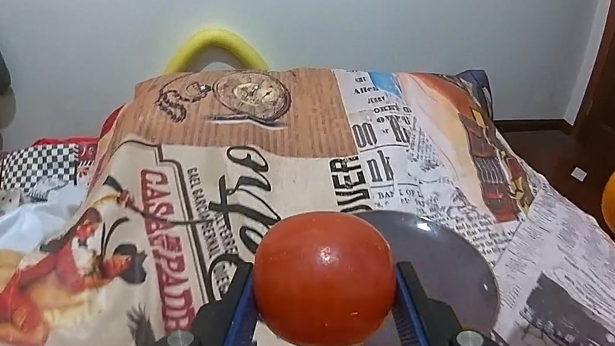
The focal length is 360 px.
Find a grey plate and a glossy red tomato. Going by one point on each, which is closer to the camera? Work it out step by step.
Grey plate: pixel (453, 273), depth ≈ 34.3 cm
Glossy red tomato: pixel (324, 268), depth ≈ 9.5 cm
Comparison: 9.5 < 34.3
Closer to the camera: glossy red tomato
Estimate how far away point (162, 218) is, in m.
0.371
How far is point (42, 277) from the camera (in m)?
0.235
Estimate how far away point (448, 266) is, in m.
0.350
